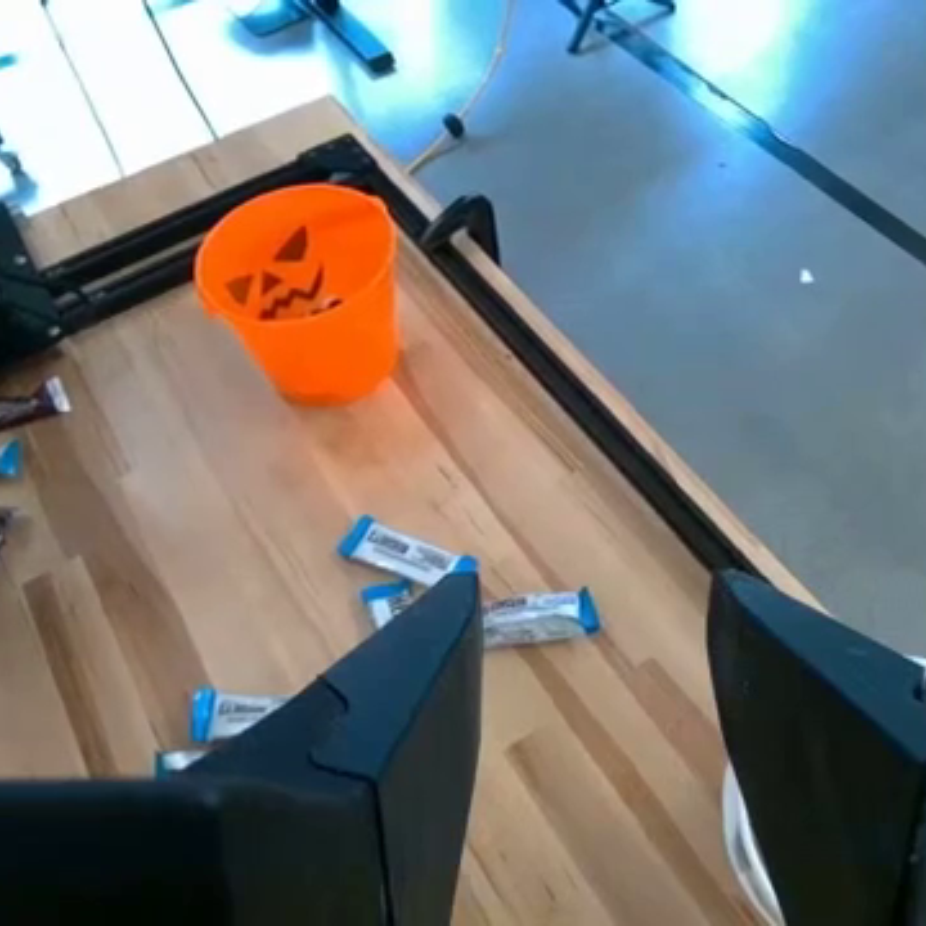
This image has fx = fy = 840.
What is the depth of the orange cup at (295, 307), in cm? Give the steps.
Physical size: about 16.6 cm
Edge pixels: (292, 189), (298, 399)
Size in the image = sqrt((298 - 292)^2 + (399 - 189)^2) = 210 px
Depth = focal length * physical size / size in the image = 840 * 16.6 / 210 = 66.4 cm
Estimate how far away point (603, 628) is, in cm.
55.9
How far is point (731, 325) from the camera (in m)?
1.864
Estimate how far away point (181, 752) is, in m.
0.520
